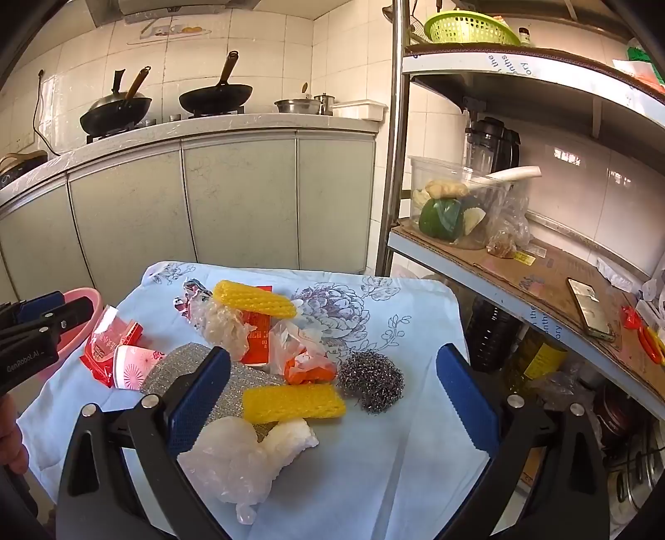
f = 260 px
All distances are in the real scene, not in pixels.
### how far apart the spot at pixel 368,93 and the spot at pixel 170,300
Tell me briefly.
Somewhere around 1110 mm.

### is the spot at pixel 356,386 closer than 400 mm to the camera
(Y/N)
Y

### Assess if the spot at pixel 203,245 is at a larger distance from the camera than the spot at pixel 170,300. (Y/N)
Y

### What's the range from the camera to the spot at pixel 298,163? Tell me briefly.
About 848 mm.

### Guess how far the spot at pixel 387,109 is from the lens. Tell me briefly.
The spot at pixel 387,109 sits about 883 mm away.

### Is the spot at pixel 367,175 in excess of 2000 mm from the lens? (Y/N)
N

### More than 400 mm between the camera and the spot at pixel 368,93? (Y/N)
Y

### Length of the straight line joining the spot at pixel 356,386 and the spot at pixel 387,109? Tell me briefly.
Approximately 1050 mm.

